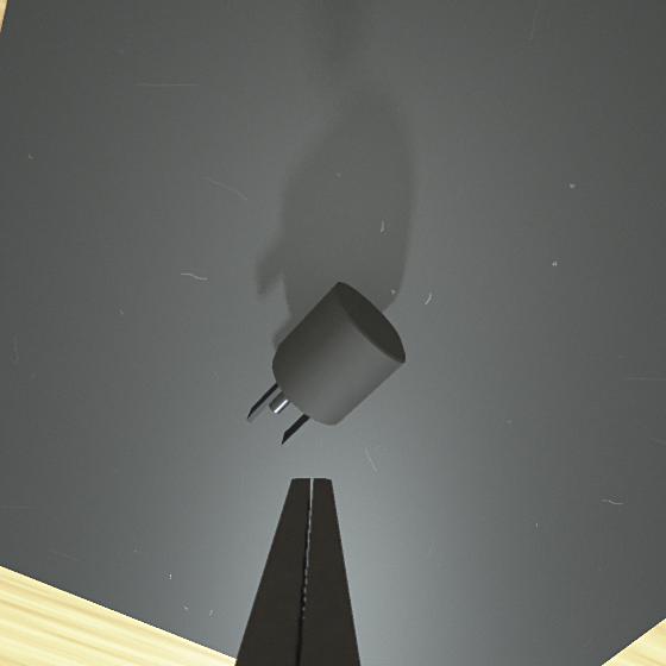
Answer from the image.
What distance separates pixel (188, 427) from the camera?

I'd estimate 5.8 inches.

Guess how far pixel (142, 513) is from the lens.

Estimated at 6.5 inches.

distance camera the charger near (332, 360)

Estimated at 3.9 inches.

